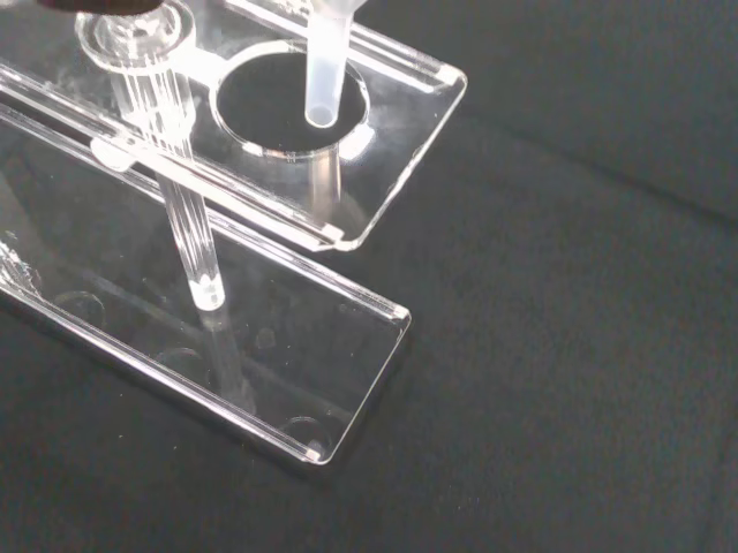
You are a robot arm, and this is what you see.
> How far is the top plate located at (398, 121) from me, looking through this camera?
21.2 cm.
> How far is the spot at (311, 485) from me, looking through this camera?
33.8 cm.
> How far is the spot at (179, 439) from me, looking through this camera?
34.4 cm.
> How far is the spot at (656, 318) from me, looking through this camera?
40.0 cm.
